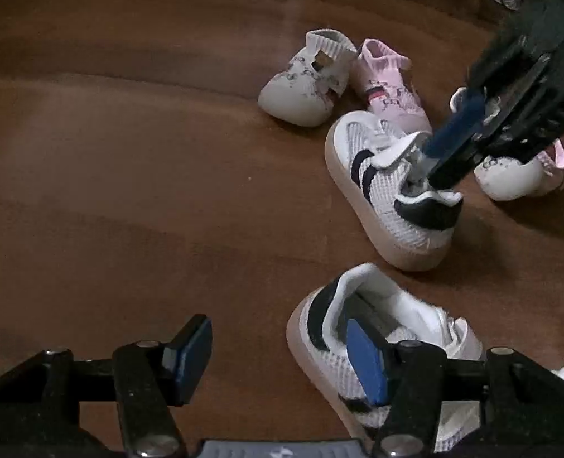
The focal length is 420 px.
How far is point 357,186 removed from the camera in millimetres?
309

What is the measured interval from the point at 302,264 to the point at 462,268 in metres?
0.136

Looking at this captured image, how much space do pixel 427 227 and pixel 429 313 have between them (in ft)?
0.280

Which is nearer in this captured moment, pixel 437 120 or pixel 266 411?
pixel 266 411

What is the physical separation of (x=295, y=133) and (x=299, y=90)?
0.040 m

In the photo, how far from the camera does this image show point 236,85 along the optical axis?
416mm

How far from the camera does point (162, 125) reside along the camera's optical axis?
0.354 meters

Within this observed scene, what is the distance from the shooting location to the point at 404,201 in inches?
10.94

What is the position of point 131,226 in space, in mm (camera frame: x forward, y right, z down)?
(280, -104, -2)

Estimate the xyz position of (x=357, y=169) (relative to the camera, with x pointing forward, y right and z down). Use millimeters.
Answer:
(314, 58, -45)

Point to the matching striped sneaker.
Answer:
[330,345]

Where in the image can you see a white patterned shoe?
(305,77)

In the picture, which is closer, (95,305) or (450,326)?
(450,326)

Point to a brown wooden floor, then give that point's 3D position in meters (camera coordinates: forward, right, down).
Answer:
[59, 130], at (0.327, -0.196, -0.087)

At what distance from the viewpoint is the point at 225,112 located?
1.251 ft

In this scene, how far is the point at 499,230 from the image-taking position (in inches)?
14.09

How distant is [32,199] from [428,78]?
1.632 feet

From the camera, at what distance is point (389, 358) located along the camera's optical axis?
99mm

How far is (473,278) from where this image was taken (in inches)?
12.38

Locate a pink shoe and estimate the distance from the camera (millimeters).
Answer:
[387,86], 400 millimeters

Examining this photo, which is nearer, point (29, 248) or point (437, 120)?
point (29, 248)
